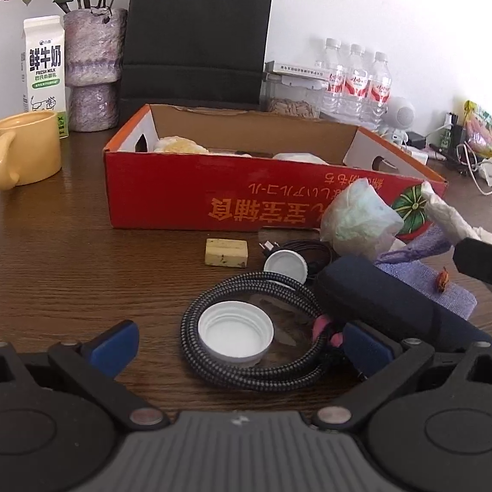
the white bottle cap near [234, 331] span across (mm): 41
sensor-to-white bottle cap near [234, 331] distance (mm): 169
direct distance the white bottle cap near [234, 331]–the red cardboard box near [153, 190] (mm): 137
